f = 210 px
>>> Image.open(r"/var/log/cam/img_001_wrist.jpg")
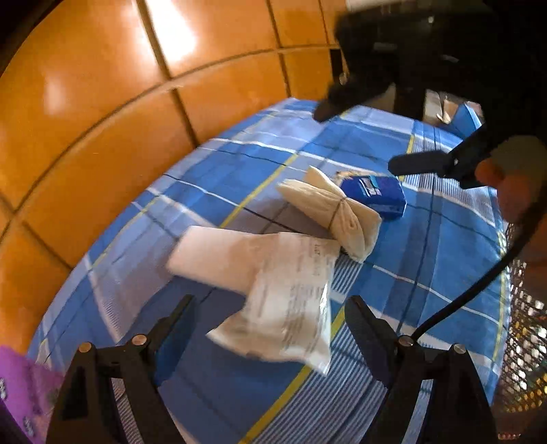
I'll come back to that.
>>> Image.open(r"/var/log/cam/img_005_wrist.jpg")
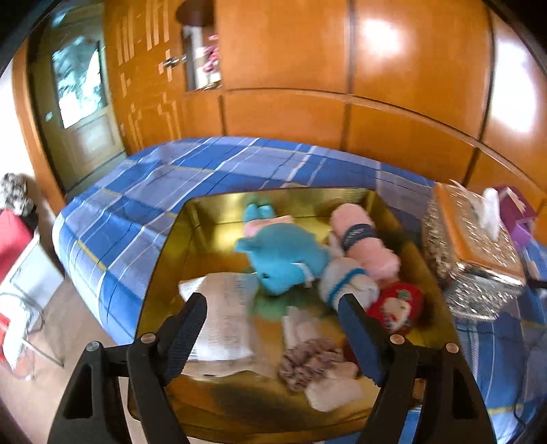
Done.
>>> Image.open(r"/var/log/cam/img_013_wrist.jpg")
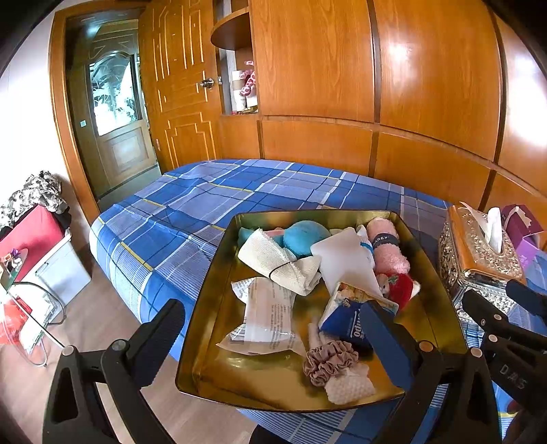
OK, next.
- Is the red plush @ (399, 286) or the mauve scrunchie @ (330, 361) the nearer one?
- The mauve scrunchie.
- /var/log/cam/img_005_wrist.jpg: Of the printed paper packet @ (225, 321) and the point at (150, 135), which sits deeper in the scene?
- The point at (150, 135).
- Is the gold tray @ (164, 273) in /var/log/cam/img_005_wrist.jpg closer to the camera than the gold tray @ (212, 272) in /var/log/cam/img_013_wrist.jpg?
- Yes.
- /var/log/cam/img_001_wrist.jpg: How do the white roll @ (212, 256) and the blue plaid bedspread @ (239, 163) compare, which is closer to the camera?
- The white roll.
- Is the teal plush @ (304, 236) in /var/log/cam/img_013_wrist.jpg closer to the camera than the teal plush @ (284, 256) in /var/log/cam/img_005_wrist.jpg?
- No.
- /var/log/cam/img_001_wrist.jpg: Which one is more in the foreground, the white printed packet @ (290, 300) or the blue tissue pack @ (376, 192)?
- The white printed packet.
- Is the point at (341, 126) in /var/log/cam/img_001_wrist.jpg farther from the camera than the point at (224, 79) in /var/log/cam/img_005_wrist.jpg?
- No.
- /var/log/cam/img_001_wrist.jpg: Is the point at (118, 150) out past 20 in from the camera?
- No.
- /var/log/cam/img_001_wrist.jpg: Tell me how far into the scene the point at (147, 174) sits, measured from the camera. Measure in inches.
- 14.1 in.
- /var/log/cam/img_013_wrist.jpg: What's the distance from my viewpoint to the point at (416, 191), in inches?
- 18.8 in.
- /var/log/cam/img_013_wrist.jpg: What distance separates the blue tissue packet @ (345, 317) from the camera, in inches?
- 7.2 in.
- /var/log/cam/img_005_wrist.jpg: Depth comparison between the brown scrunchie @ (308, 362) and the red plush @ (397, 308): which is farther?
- The red plush.
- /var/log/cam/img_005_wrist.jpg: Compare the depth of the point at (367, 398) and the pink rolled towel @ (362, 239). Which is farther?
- The pink rolled towel @ (362, 239).
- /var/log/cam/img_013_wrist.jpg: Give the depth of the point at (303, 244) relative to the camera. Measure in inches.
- 9.9 in.
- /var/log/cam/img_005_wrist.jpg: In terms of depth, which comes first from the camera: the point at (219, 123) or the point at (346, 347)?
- The point at (346, 347).
